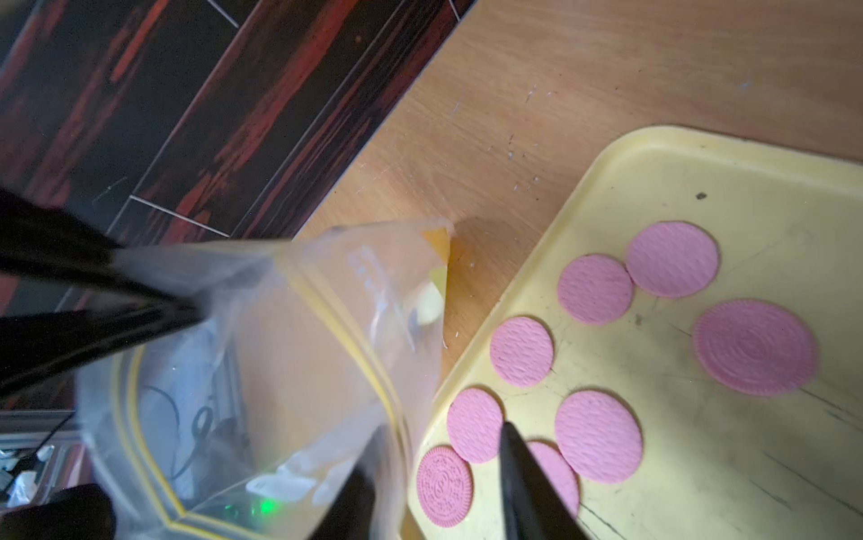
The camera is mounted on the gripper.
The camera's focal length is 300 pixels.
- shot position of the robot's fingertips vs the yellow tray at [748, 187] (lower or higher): lower
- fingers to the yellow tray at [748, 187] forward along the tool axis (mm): 109
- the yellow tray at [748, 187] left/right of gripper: right
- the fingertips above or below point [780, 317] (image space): below
